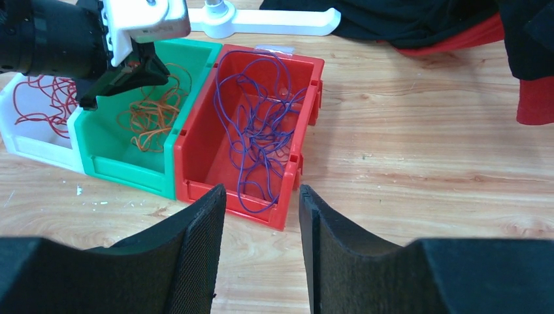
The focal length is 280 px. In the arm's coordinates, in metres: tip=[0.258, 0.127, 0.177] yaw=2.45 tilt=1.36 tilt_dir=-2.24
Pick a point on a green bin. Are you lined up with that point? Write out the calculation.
Green bin: pixel (116, 163)
Going straight down, the gripper lands at: (286, 247)
Error right in the image ≈ -0.184 m
Error up in the image ≈ 0.084 m
Image right, in the arm's axes = (cos(yaw), sin(yaw)) = (cos(2.45), sin(2.45)) = (-0.770, 0.638)
Image up, in the arm's axes = (-sin(yaw), cos(yaw)) = (-0.638, -0.770)
Move = error right * image right + error up * image up = -0.184 * (-0.770, 0.638) + 0.084 * (-0.638, -0.770) = (0.088, -0.182) m
New position = tip + move = (0.258, 0.127) + (0.088, -0.182) = (0.346, -0.055) m
Distance to move = sqrt(0.088^2 + (-0.182)^2) = 0.202 m
Lined up (within 0.02 m)? 0.202 >= 0.02, so no
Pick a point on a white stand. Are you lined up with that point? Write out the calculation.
White stand: pixel (218, 19)
Going straight down, the gripper lands at: (286, 247)
Error right in the image ≈ -0.095 m
Error up in the image ≈ 0.325 m
Image right, in the arm's axes = (cos(yaw), sin(yaw)) = (cos(2.45), sin(2.45)) = (-0.770, 0.638)
Image up, in the arm's axes = (-sin(yaw), cos(yaw)) = (-0.638, -0.770)
Move = error right * image right + error up * image up = -0.095 * (-0.770, 0.638) + 0.325 * (-0.638, -0.770) = (-0.134, -0.311) m
New position = tip + move = (0.258, 0.127) + (-0.134, -0.311) = (0.124, -0.184) m
Distance to move = sqrt((-0.134)^2 + (-0.311)^2) = 0.339 m
Lined up (within 0.02 m)? 0.339 >= 0.02, so no
